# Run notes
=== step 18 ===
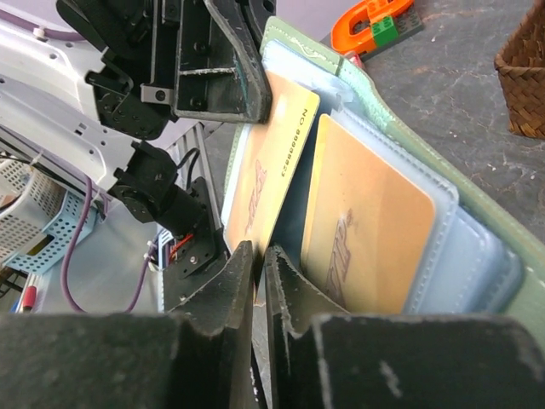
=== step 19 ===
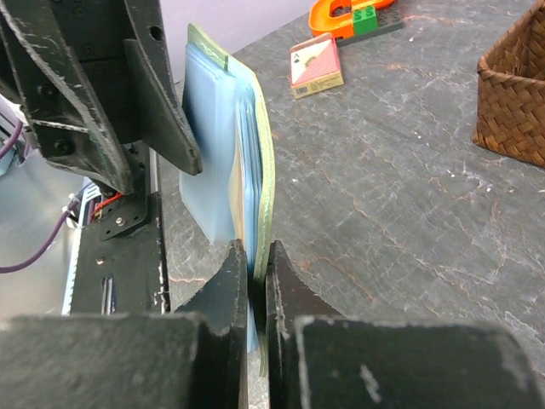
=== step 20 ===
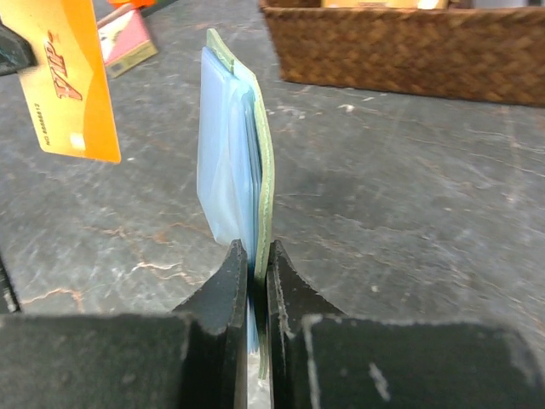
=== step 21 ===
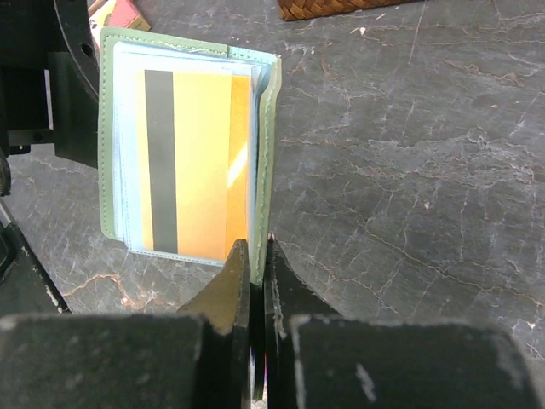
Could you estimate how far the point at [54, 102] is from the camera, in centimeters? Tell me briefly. Estimated at 20.7 cm.
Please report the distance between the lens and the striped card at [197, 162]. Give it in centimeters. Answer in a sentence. The camera is 16.3 cm from the striped card at [197, 162].
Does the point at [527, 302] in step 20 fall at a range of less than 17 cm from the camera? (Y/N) N
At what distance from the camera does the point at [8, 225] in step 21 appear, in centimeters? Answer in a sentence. The depth is 39.7 cm.
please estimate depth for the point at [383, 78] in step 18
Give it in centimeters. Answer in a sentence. It's about 50.4 cm away.
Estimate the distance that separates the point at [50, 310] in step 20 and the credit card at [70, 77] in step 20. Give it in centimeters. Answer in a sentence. That's roughly 22.1 cm.
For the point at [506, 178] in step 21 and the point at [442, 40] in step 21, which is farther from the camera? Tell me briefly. The point at [442, 40] in step 21, by depth.
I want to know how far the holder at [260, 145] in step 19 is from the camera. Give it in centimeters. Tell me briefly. Looks like 12.2 cm.
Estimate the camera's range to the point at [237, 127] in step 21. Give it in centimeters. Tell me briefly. 15.6 cm from the camera.
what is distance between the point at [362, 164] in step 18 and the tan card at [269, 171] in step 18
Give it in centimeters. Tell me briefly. 4.9 cm
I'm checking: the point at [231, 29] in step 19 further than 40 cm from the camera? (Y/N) Y
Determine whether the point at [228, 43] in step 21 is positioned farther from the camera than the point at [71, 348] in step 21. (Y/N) Y
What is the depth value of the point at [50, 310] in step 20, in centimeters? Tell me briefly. Around 31.1 cm.
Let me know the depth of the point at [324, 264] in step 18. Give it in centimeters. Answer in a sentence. The point at [324, 264] in step 18 sits about 12.2 cm away.
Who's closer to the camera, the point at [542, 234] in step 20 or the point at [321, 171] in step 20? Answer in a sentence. The nearer one is the point at [542, 234] in step 20.
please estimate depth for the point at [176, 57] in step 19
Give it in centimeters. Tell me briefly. Looks like 70.6 cm.
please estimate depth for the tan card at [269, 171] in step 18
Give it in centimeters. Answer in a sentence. I'd say 14.4 cm.
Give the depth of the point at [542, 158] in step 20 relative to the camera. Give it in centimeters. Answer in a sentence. Its depth is about 25.3 cm.
